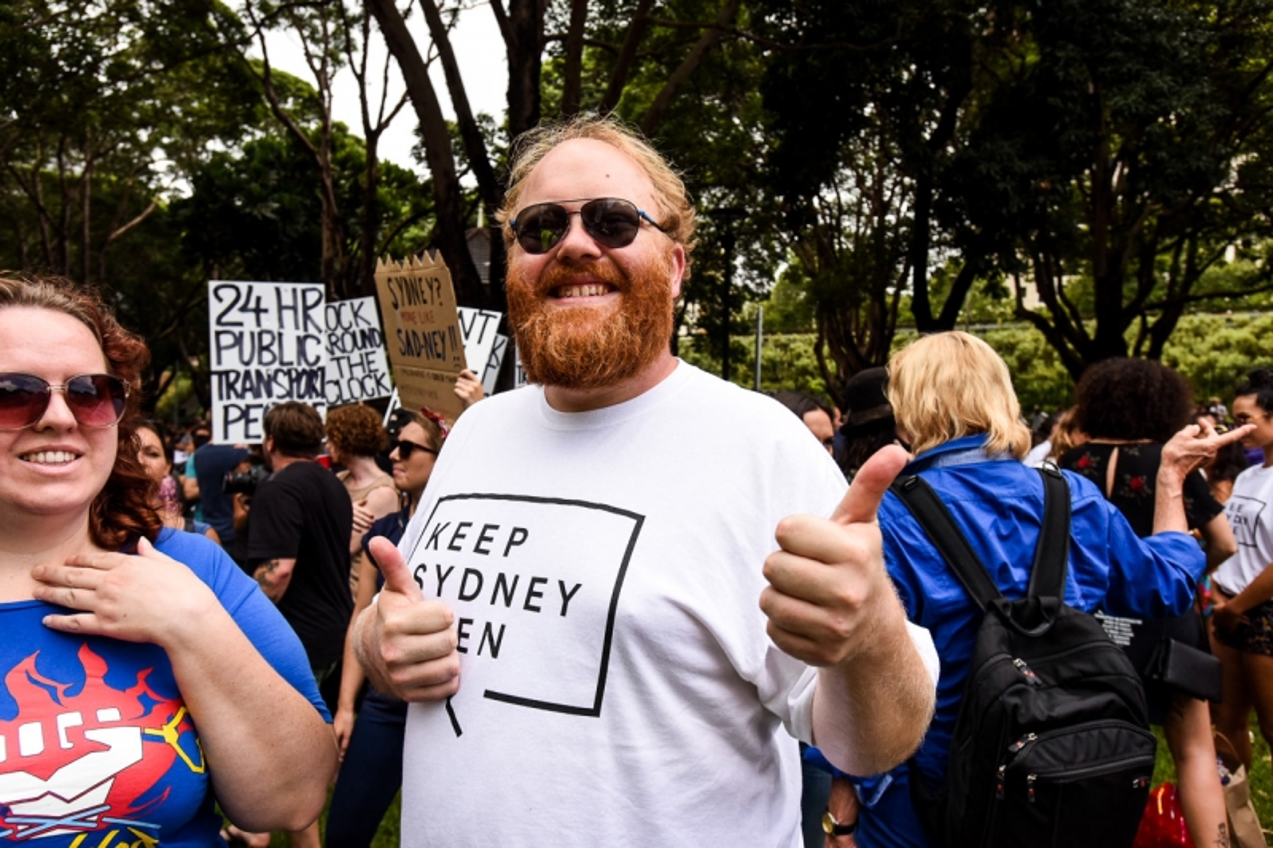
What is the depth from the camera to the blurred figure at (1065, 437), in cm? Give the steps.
Edges: (1076, 405), (1056, 462)
True span across the view ≈ 26.5 cm
Apparent span = √((1076 - 1056)² + (462 - 405)²) = 60 px
Focal length ≈ 1010 px
Depth = focal length × true span / apparent span = 1010 × 26.5 / 60 = 446.1 cm
